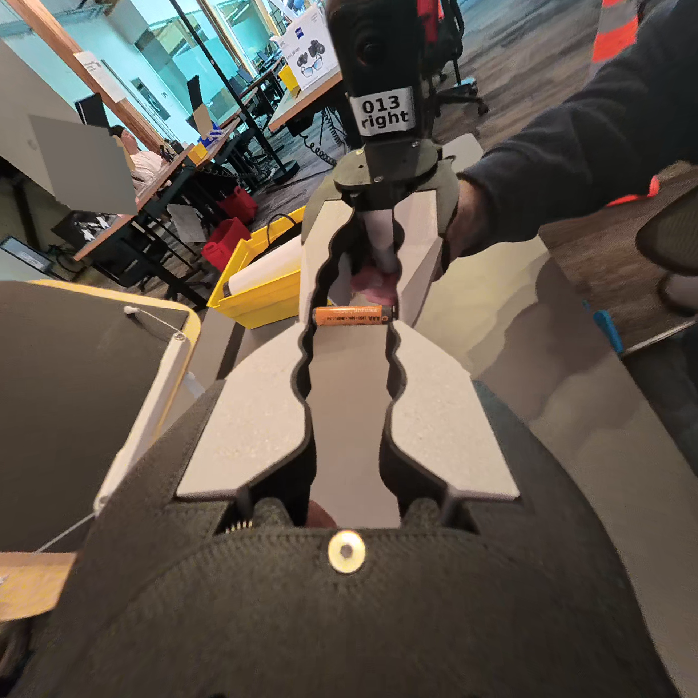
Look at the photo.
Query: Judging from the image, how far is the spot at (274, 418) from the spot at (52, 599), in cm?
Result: 31.4
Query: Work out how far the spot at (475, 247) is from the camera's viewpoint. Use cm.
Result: 28.0
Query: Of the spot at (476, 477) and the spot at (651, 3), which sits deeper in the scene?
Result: spot at (651, 3)
